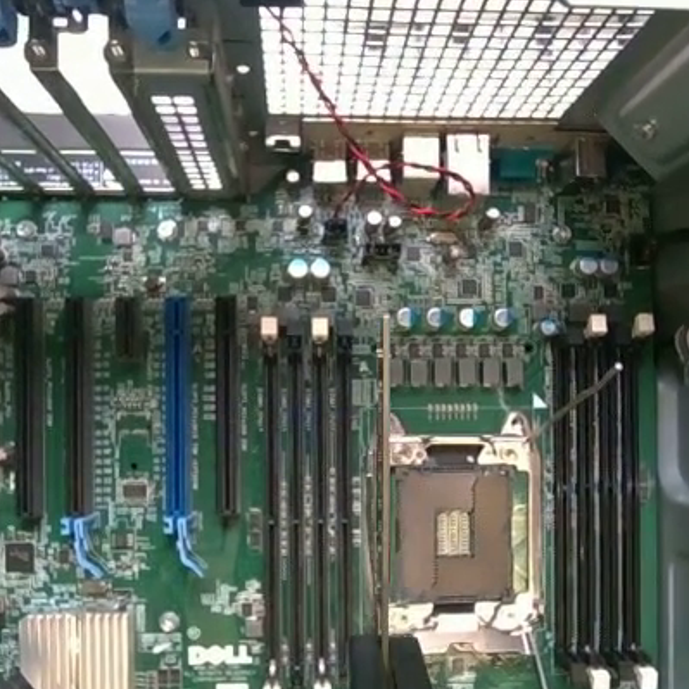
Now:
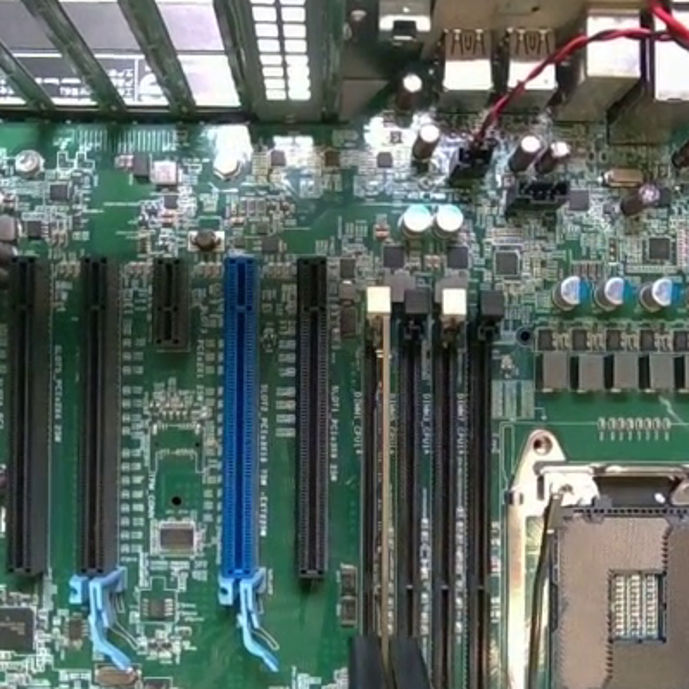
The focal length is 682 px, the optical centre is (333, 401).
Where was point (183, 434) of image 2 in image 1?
[138, 419]
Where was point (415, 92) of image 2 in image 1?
[295, 182]
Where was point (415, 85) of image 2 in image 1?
[294, 178]
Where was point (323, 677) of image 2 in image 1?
[238, 586]
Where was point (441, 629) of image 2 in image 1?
[318, 551]
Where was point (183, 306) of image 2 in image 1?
[137, 330]
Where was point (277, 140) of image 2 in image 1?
[201, 213]
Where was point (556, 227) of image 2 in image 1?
[398, 272]
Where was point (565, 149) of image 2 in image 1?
[398, 221]
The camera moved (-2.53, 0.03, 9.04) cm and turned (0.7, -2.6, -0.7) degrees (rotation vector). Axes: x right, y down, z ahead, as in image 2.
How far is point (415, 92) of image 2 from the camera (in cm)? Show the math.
Same point in image 1: (295, 182)
Lens distortion: small
Corrected for the turn = (295, 182) rotated by (-0.7, 2.6, 0.7) degrees = (329, 191)
Shift in y = 191 - 92 = 99 px
Pixels from centre = 191 - 401 = -210 px
Depth = (focal length * move down - pixels from centre * move ahead) / shift = (682 * 0.03 - (-210) * 9.04) / 99 = (20.46 - (-1898.4)) / 99 = 1918.86 / 99 = 19.4 cm
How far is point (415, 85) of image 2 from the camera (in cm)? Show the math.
Same point in image 1: (294, 178)
Lens distortion: small
Corrected for the turn = (294, 178) rotated by (-0.7, 2.6, 0.7) degrees = (328, 187)
Shift in y = 187 - 85 = 102 px
Pixels from centre = 187 - 401 = -214 px
Depth = (focal length * move down - pixels from centre * move ahead) / shift = (682 * 0.03 - (-214) * 9.04) / 102 = (20.46 - (-1934.56)) / 102 = 1955.02 / 102 = 19.2 cm
